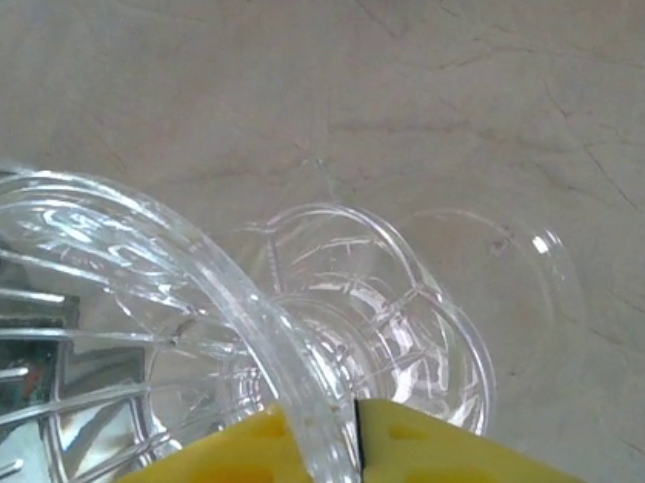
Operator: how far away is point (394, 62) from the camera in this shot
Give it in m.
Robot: 0.267 meters
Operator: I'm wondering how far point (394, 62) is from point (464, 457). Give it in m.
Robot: 0.222 meters
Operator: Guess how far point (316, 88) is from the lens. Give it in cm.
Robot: 28.7 centimeters
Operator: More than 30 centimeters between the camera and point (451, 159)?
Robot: no
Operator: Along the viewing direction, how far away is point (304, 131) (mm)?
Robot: 289 millimeters
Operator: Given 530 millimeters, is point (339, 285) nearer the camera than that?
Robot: yes
